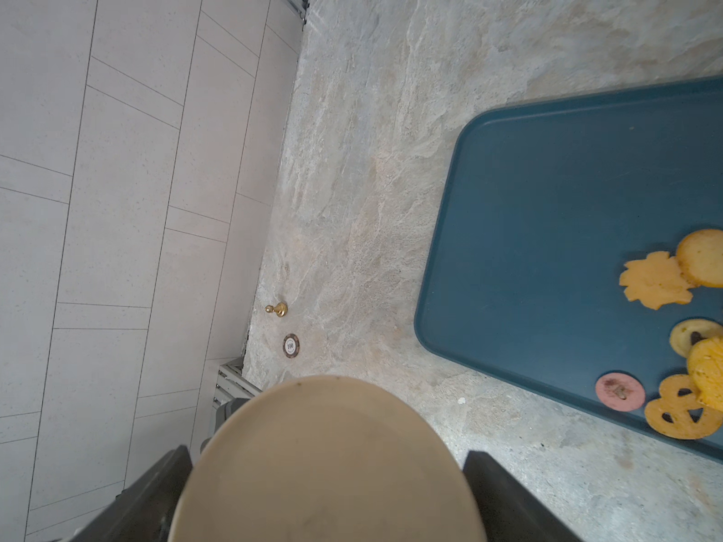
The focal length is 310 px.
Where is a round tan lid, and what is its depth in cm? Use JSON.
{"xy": [374, 473], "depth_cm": 8.1}
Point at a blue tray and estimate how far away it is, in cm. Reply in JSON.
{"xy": [583, 183], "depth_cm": 29.7}
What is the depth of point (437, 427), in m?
0.378
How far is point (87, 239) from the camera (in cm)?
47.1
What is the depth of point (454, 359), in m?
0.354
